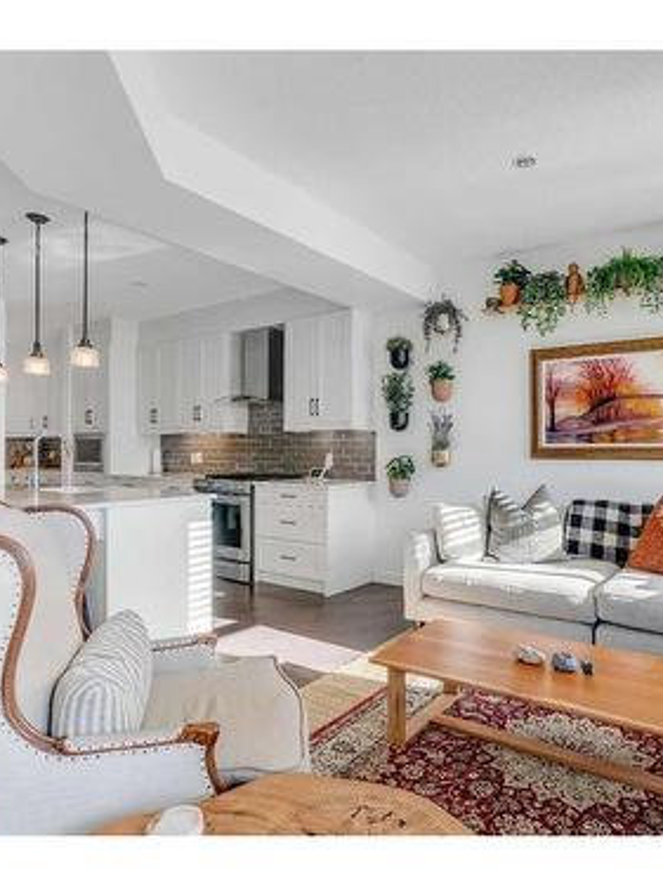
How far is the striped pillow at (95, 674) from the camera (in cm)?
128.6
